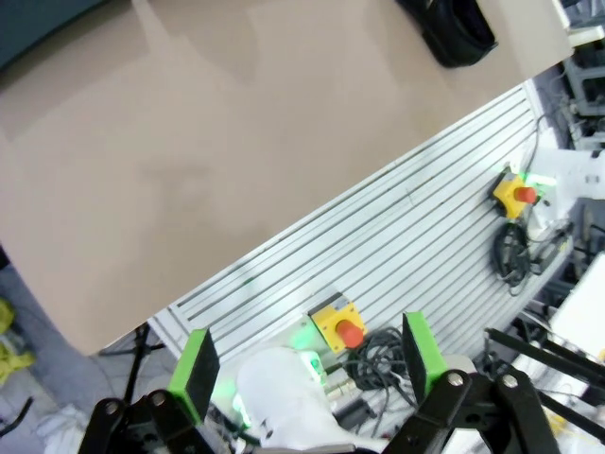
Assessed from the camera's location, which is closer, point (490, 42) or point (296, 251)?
point (490, 42)

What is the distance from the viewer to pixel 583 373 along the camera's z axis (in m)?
0.400

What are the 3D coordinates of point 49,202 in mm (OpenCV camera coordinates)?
(-312, -37, 335)

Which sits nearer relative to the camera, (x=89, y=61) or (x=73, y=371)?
(x=89, y=61)

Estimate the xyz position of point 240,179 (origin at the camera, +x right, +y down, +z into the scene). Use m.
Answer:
(-0.079, -0.066, 0.409)

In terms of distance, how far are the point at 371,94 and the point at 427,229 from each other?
0.338m

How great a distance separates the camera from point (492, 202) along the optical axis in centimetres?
72.7

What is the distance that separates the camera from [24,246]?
330 millimetres

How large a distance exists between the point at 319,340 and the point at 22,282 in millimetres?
1275

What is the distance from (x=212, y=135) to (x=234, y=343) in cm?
37.3

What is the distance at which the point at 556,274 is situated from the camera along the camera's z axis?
1932 mm

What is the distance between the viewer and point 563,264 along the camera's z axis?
1.960m

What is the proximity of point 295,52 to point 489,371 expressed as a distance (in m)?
0.855

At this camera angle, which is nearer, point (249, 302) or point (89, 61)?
point (89, 61)

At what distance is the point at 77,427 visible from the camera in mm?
1153

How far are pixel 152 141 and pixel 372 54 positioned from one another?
1.041 ft

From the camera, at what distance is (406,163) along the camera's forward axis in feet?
2.082

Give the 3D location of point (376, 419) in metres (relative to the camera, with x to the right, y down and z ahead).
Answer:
(0.166, 0.435, 0.712)

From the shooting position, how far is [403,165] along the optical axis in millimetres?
633

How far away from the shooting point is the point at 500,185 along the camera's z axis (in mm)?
686

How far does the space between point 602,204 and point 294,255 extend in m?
3.095

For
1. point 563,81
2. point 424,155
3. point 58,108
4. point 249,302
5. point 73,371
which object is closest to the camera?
point 58,108

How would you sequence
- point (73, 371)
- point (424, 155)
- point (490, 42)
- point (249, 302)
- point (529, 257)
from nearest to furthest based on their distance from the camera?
point (490, 42) < point (249, 302) < point (424, 155) < point (529, 257) < point (73, 371)
